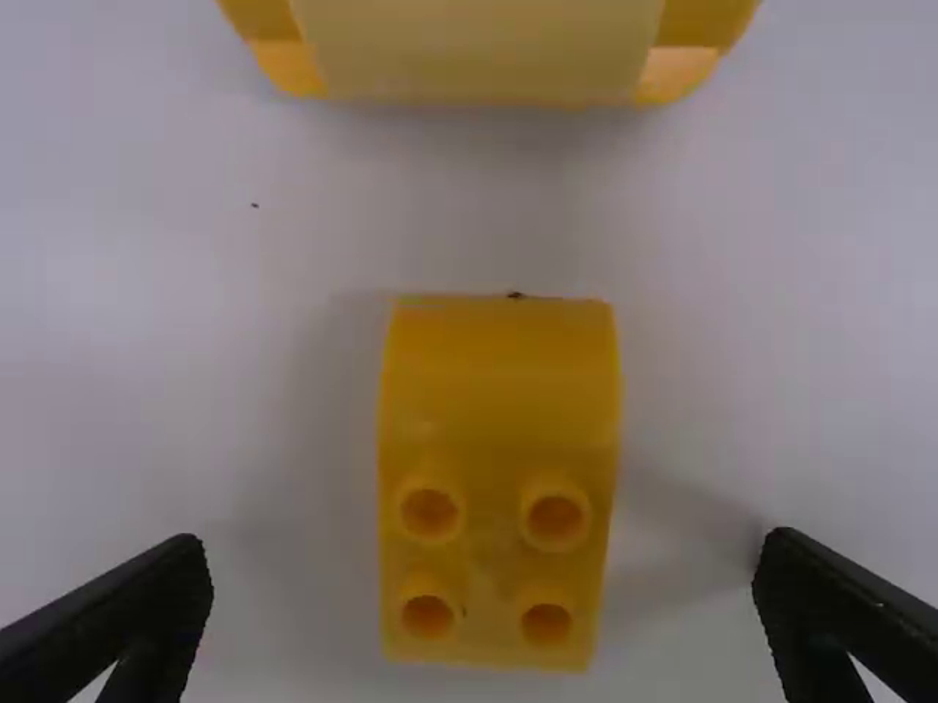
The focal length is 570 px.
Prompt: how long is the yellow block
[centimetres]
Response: 5.5

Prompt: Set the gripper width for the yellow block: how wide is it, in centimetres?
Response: 3.1

